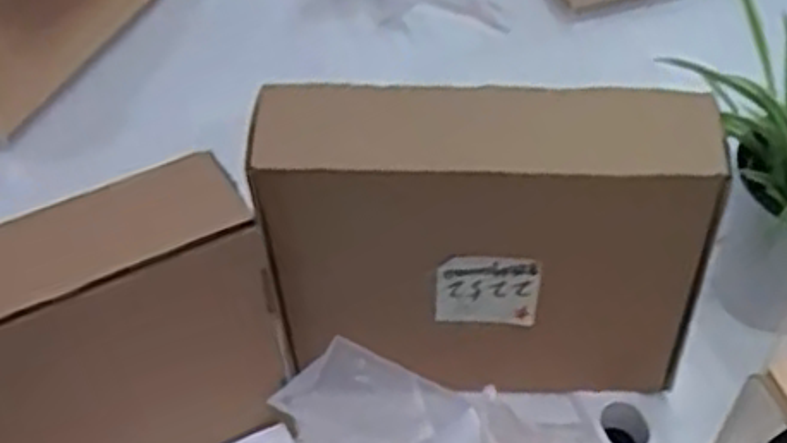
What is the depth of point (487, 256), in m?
0.749
